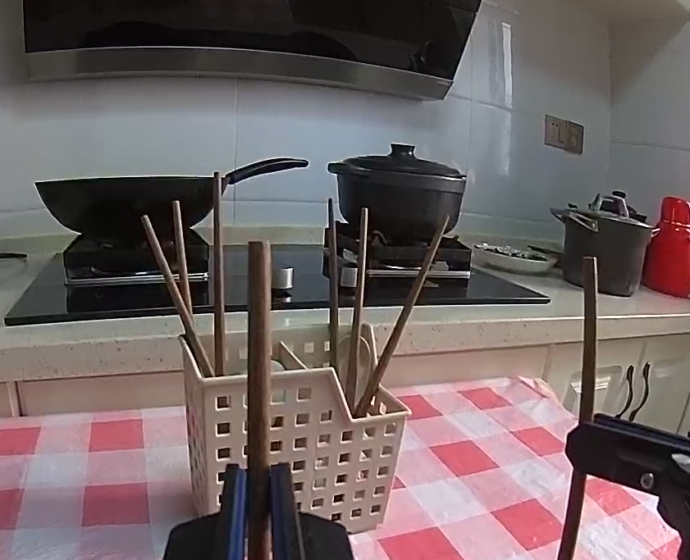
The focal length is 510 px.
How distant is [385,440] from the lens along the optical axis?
34.5 centimetres

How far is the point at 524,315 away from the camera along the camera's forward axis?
0.709m

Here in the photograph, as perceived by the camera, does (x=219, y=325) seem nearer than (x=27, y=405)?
Yes

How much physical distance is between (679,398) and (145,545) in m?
1.204

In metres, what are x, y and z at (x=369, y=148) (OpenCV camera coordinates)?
(0.065, -0.316, 1.197)

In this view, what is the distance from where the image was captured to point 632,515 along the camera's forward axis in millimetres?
400

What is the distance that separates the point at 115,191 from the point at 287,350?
1.304 feet

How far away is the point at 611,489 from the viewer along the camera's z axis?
0.443 meters

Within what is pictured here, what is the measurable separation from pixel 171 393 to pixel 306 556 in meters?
0.486

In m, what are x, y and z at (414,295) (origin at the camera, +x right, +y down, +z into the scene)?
(0.053, 0.011, 0.387)

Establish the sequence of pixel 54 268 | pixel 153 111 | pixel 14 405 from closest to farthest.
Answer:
1. pixel 14 405
2. pixel 54 268
3. pixel 153 111

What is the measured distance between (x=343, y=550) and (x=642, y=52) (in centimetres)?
178.0

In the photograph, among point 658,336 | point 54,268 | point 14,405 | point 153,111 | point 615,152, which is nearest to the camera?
point 14,405

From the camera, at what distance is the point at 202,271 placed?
0.730 m

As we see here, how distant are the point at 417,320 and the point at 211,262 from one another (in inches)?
12.84

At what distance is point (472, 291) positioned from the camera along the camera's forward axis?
0.796m

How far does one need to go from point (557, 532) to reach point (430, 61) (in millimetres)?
983

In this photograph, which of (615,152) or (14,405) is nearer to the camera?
(14,405)

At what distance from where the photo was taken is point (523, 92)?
1347mm

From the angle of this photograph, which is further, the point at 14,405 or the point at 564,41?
the point at 564,41

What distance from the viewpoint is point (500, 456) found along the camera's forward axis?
49.9 centimetres

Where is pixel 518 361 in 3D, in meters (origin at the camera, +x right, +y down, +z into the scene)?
(0.262, 0.112, 0.721)

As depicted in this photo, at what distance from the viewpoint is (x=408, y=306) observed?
15.27 inches
